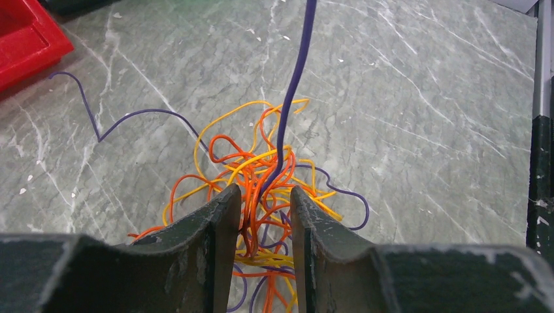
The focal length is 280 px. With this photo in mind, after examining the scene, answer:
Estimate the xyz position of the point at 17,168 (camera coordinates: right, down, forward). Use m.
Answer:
(-0.197, 0.008, 0.212)

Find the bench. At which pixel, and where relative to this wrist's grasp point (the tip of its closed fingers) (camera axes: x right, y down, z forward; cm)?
(424, 98), offset (16.4, -8.2, 14.9)

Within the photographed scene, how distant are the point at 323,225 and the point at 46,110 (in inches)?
10.51

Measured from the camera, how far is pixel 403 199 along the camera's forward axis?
0.775 ft

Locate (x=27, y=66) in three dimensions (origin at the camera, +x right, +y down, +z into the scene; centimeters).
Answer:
(-20.3, -7.5, 22.7)

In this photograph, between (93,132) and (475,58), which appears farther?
(475,58)

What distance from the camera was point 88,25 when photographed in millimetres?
296

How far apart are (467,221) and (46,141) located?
13.85 inches

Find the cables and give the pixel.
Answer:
[261, 167]

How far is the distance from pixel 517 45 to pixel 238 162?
40.1 centimetres

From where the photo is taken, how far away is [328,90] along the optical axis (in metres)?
0.287

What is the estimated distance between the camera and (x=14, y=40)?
8.63 inches

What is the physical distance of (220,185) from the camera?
0.735 ft

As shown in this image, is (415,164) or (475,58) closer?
(415,164)

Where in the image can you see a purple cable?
(295,78)

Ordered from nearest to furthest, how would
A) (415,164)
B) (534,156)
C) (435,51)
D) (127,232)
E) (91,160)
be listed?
(127,232) → (91,160) → (415,164) → (534,156) → (435,51)

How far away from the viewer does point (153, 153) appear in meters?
0.231

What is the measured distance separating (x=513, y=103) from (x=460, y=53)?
0.275 feet

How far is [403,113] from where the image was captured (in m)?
0.284

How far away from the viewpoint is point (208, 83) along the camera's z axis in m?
0.274
